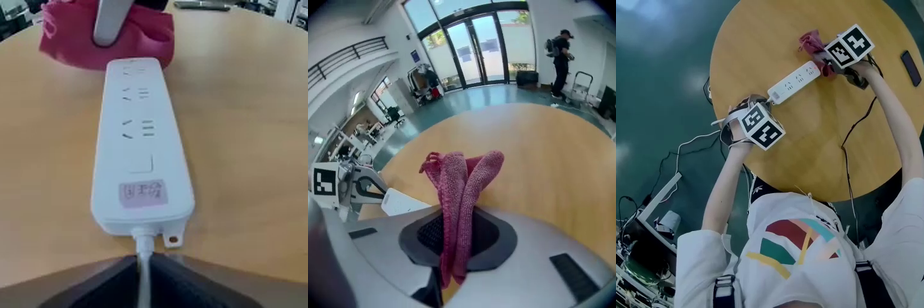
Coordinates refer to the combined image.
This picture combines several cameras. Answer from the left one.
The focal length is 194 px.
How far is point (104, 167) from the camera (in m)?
0.123
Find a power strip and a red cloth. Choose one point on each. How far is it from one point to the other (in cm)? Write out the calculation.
Power strip: pixel (143, 139), depth: about 13.3 cm
Red cloth: pixel (73, 38), depth: about 17.3 cm
Difference in the image plane: about 13.0 cm
Depth difference = 17.3 - 13.3 = 4.0 cm
Distance = sqrt(difference in the image plane^2 + depth difference^2) = sqrt(13.0^2 + 4.0^2) = 13.6 cm
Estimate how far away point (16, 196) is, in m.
0.143
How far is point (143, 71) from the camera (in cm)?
17.1
